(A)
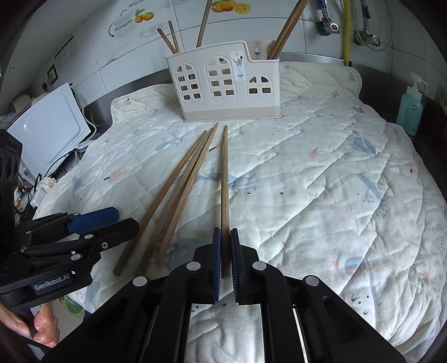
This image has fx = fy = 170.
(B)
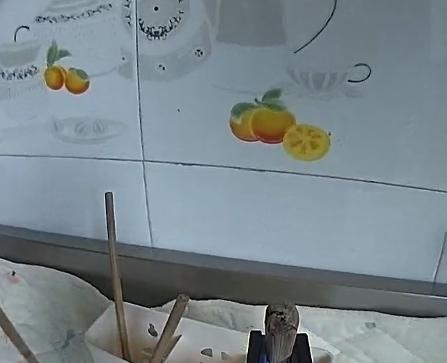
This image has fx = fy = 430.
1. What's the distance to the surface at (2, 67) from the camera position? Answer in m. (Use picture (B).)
0.477 meters.
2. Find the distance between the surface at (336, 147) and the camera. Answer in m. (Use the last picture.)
0.404 meters.
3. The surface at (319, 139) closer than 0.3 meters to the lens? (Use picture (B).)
No.
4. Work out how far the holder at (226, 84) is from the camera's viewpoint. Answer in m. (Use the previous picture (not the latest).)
0.245 meters.
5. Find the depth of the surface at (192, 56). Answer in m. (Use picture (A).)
0.216 meters.
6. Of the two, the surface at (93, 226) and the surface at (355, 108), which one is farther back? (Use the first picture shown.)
The surface at (355, 108).
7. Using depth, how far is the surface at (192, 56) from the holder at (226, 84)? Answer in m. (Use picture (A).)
0.077 meters.
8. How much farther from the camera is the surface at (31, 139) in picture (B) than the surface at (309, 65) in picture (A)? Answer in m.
0.195 meters.
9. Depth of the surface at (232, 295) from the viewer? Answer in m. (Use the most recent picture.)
0.472 meters.
